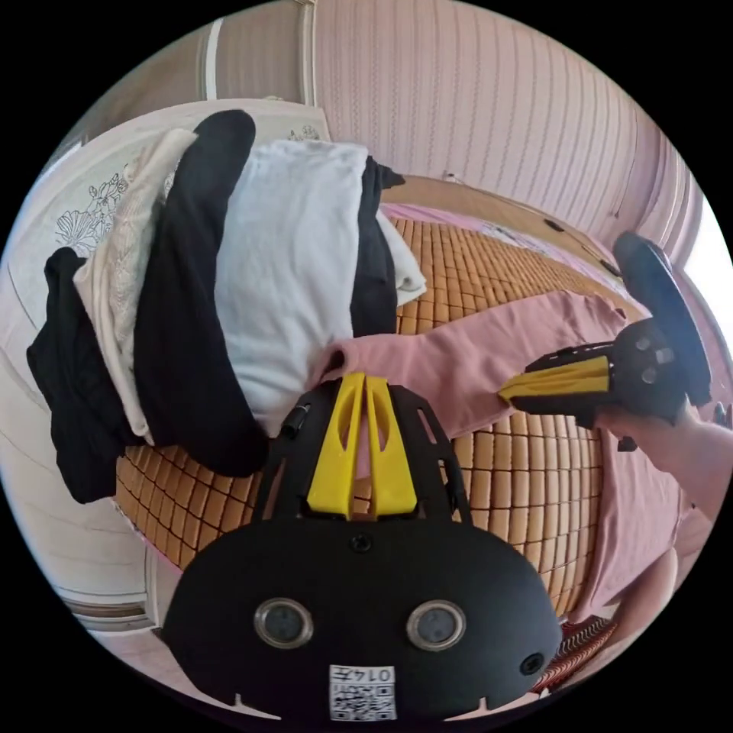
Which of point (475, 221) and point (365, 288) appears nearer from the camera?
point (365, 288)

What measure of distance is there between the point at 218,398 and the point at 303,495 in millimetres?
86

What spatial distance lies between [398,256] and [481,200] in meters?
1.042

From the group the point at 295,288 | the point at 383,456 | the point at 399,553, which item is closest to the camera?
the point at 399,553

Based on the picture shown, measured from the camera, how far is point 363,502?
16.8cm

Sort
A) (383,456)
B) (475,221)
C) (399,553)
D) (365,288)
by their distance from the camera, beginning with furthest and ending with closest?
(475,221)
(365,288)
(383,456)
(399,553)

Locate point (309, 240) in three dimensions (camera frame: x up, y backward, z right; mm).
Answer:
(85, -119, -38)

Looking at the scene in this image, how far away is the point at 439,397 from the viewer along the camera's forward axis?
8.59 inches

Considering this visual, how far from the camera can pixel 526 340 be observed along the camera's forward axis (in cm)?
26.6

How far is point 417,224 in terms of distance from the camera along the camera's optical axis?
0.492 meters

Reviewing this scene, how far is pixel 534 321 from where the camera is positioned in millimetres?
288

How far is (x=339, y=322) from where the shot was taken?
0.133 metres

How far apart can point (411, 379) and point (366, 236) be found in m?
0.149

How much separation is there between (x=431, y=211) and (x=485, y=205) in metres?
0.449

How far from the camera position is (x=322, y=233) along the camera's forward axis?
0.120 metres

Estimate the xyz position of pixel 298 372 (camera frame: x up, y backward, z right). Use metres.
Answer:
(0.001, -0.138, -0.047)

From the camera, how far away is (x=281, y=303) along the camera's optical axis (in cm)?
12.3

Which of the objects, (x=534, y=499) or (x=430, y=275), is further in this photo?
(x=430, y=275)

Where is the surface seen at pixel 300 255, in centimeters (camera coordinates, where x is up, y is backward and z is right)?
(7.4, -11.9, -4.3)

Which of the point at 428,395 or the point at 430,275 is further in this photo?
the point at 430,275

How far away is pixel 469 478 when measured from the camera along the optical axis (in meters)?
0.178

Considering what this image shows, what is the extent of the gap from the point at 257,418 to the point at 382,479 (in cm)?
10.7

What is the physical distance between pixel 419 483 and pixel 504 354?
25.2 centimetres
